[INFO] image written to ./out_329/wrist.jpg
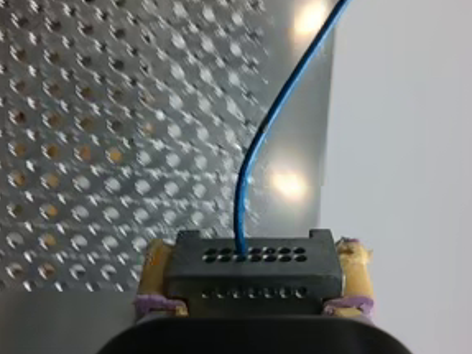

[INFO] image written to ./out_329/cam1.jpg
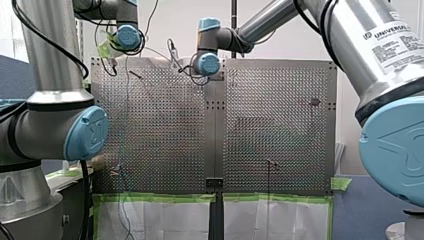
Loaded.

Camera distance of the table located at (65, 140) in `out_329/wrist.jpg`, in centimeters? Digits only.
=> 33.8
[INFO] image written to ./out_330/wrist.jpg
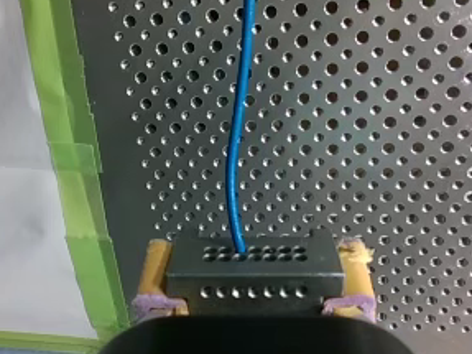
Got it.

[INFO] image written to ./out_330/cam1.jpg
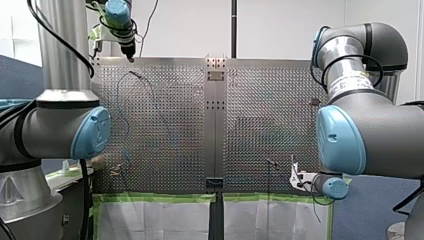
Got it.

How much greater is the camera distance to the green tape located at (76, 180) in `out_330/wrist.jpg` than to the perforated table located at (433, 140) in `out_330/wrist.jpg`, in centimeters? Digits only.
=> 7.0
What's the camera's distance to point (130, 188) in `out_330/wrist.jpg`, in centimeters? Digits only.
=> 40.7
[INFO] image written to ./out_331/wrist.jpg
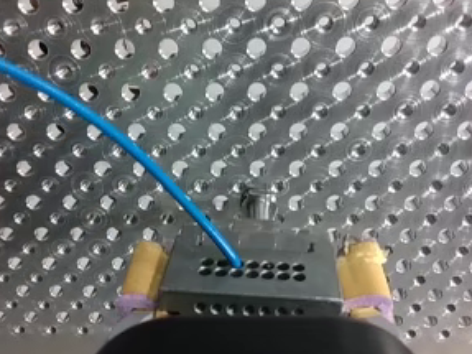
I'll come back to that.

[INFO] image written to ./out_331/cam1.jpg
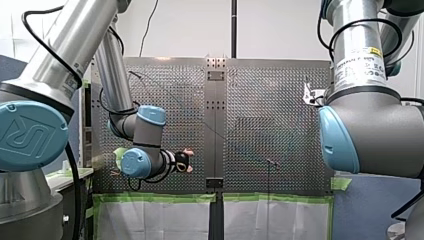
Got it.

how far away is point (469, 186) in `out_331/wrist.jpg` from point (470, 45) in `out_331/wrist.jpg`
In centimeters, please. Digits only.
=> 7.5
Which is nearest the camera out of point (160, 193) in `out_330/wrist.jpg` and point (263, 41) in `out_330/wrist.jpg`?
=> point (263, 41) in `out_330/wrist.jpg`
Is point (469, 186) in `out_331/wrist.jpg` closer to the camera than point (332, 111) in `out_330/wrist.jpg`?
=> yes
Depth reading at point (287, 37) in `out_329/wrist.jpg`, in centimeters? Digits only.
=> 36.0
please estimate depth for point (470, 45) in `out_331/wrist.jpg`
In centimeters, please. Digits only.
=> 23.1
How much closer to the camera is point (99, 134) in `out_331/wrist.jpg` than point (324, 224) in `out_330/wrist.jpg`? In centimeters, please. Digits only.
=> 13.8
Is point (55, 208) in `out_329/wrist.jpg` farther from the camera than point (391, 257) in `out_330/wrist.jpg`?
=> no
